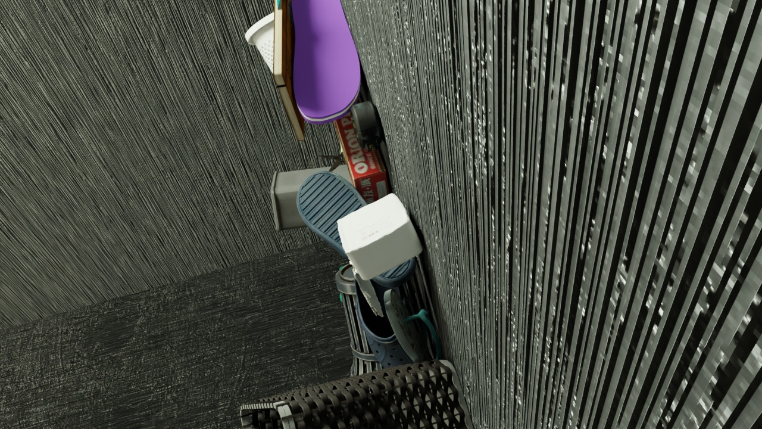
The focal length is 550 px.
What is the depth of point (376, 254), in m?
0.701
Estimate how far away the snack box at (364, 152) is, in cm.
101.0
